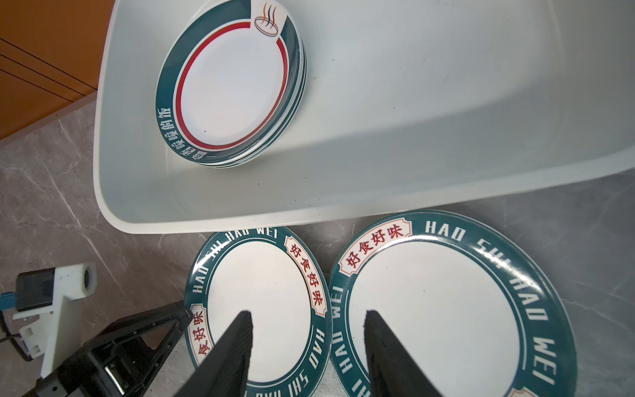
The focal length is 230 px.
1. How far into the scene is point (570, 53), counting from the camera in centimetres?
19.0
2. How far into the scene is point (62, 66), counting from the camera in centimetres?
37.2
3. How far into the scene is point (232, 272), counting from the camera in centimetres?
26.7
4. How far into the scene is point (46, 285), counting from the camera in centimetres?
19.2
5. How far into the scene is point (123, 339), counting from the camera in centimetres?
19.7
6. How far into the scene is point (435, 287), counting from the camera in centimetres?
21.1
